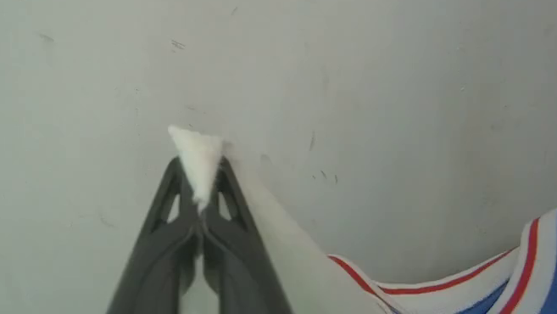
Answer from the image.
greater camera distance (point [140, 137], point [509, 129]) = Point [509, 129].
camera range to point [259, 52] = 42.8 cm.
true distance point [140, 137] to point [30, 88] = 11.8 cm.
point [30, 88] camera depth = 35.9 cm.
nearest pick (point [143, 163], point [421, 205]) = Point [143, 163].
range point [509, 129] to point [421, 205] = 15.7 cm.
